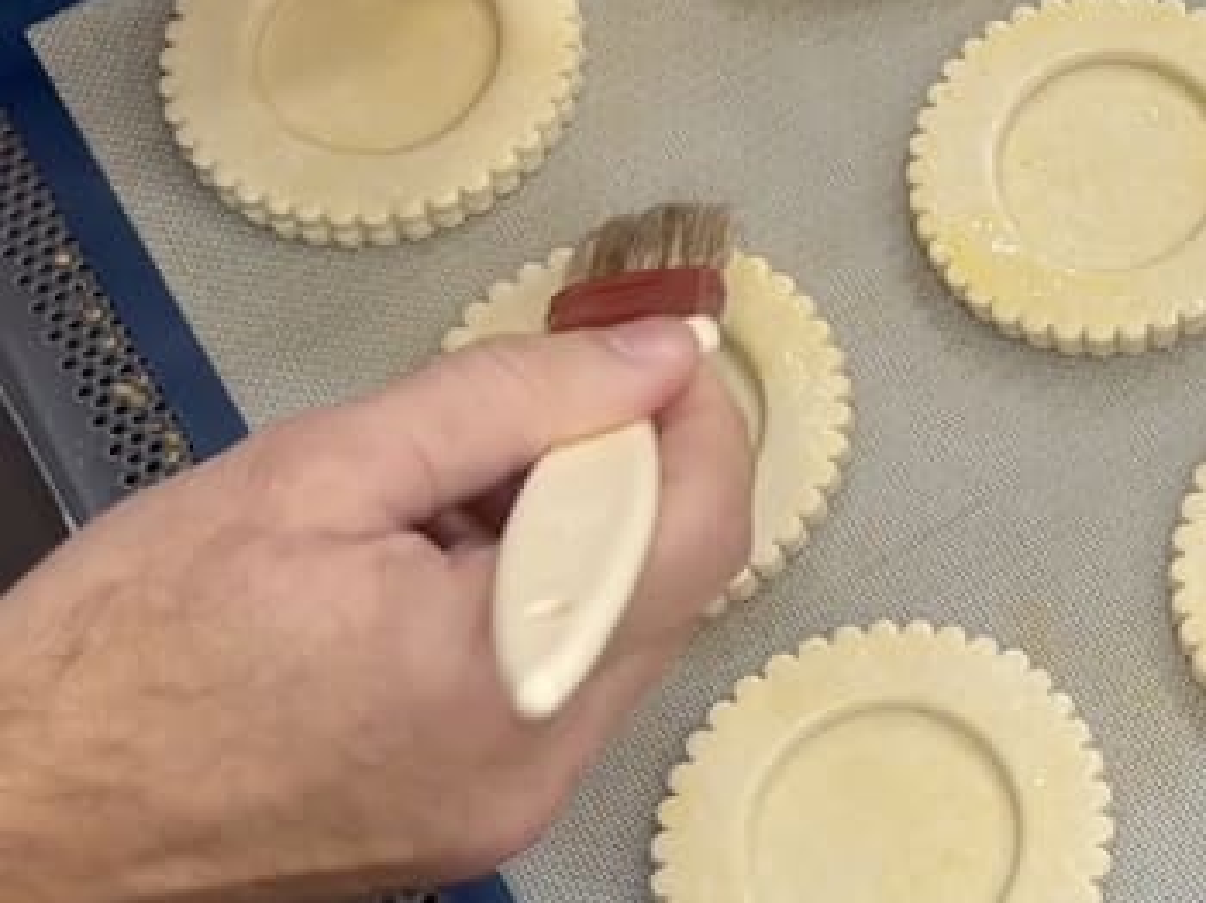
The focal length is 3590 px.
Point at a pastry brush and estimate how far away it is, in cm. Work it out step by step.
Location: (597, 473)
Opposite edges: (522, 715), (673, 205)
Size in the image = sqrt((673 - 522)**2 + (715 - 205)**2) = 532 px
Physical size ~ 10.4 cm
Depth = focal length * physical size / size in the image = 3590 * 10.4 / 532 = 70.2 cm
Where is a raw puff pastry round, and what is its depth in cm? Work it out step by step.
Location: (370, 77)
Opposite edges: (163, 91), (580, 63)
Size in the image = sqrt((580 - 163)**2 + (91 - 63)**2) = 418 px
Physical size ~ 10.5 cm
Depth = focal length * physical size / size in the image = 3590 * 10.5 / 418 = 90.2 cm
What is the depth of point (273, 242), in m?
0.90
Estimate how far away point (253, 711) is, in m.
0.71
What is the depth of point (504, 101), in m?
0.89
